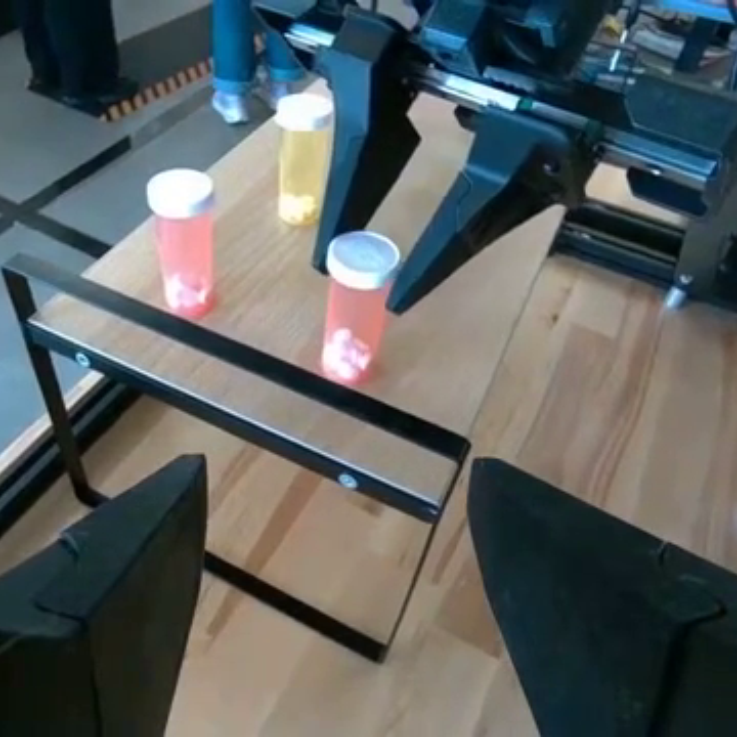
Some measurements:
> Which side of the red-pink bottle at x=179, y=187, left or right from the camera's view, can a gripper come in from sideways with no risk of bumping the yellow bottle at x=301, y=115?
left
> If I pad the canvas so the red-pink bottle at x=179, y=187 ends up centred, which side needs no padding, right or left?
right
